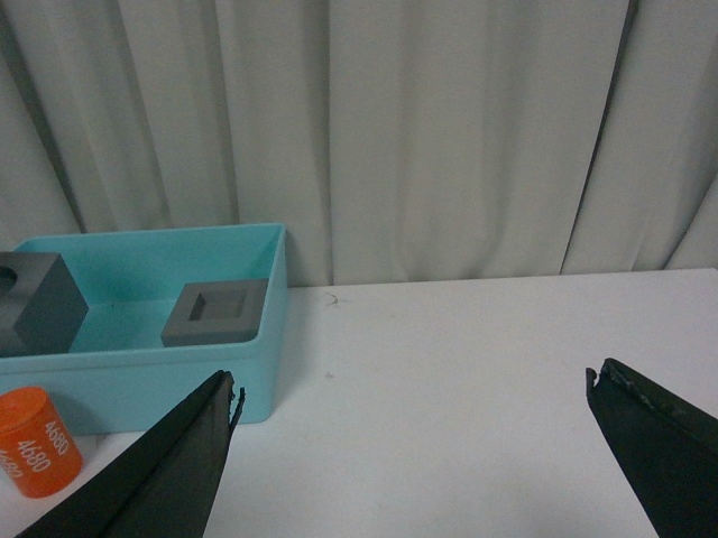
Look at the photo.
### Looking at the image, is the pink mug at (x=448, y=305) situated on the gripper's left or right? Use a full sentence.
I don't see a pink mug.

### My camera shows the orange cylinder at (x=36, y=441); should I move up or down in this frame to point straight at it? Use a full sentence.
In my own camera frame, to point at the orange cylinder at (x=36, y=441) I have to go down.

